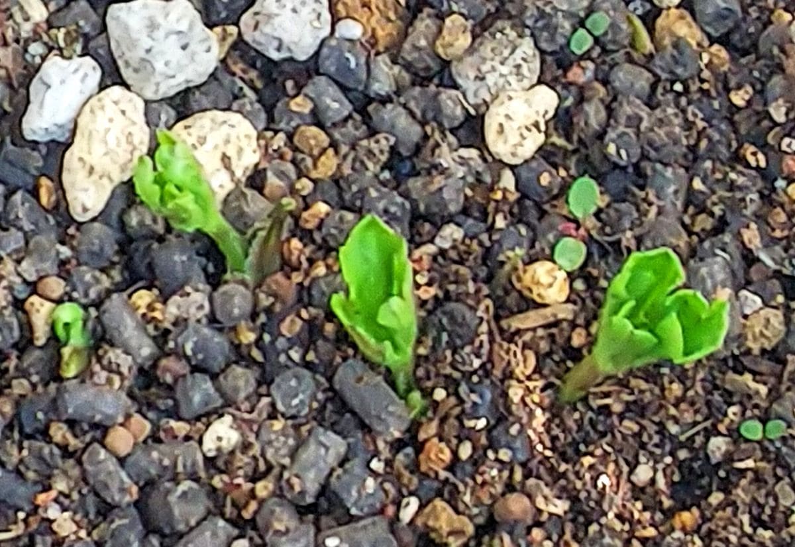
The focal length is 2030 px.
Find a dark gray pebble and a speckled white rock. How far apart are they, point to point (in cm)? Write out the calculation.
Dark gray pebble: pixel (165, 462), depth ≈ 19.6 cm
Speckled white rock: pixel (103, 149), depth ≈ 20.5 cm
Difference across the image ≈ 3.2 cm
Depth difference = 20.5 − 19.6 = 0.9 cm
Distance = √(difference across the image² + depth difference²) = √(3.2² + 0.9²) = 3.3 cm
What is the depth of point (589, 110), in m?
0.211
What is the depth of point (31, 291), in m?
0.203
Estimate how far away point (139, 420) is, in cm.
19.8
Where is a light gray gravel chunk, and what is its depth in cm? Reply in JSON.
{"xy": [371, 398], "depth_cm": 19.8}
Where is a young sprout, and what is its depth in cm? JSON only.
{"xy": [380, 302], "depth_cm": 19.2}
